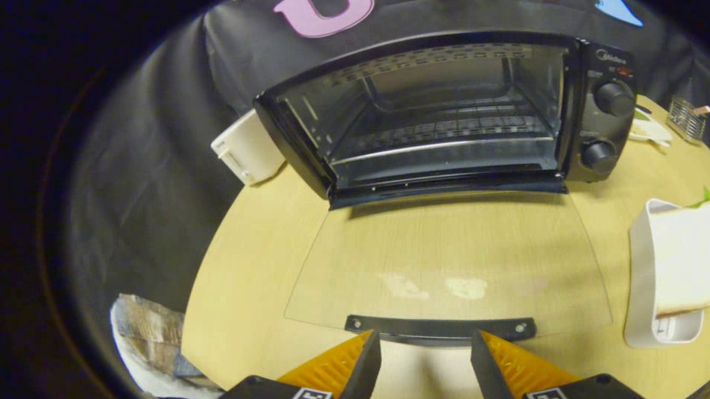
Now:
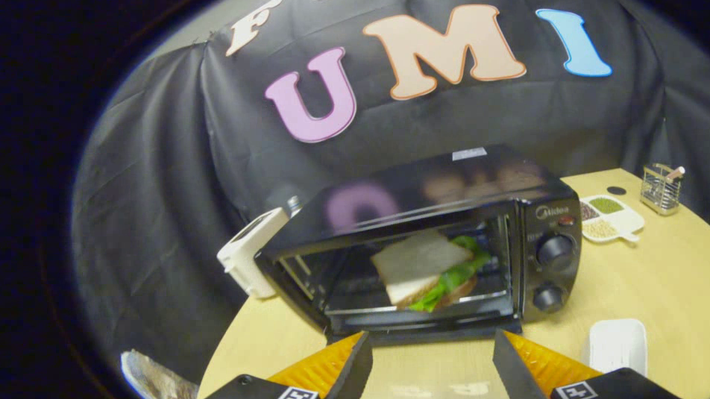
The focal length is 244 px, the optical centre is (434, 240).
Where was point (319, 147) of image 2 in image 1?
[329, 41]
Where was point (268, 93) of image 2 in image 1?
[276, 8]
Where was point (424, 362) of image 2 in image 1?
[449, 223]
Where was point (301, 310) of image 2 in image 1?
[303, 166]
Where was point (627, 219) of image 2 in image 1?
[656, 129]
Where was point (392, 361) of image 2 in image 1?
[409, 225]
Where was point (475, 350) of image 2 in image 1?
[509, 213]
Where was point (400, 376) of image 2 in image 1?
[418, 240]
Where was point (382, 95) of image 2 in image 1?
out of view
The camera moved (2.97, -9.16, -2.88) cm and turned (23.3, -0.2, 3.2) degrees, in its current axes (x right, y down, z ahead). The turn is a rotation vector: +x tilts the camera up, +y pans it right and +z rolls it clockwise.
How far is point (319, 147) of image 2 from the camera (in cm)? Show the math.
In image 1: (329, 41)
Lens distortion: too large to triangulate
Depth ≈ 61.6 cm
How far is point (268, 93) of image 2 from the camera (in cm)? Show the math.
In image 1: (276, 8)
Lens distortion: too large to triangulate
Depth ≈ 48.5 cm
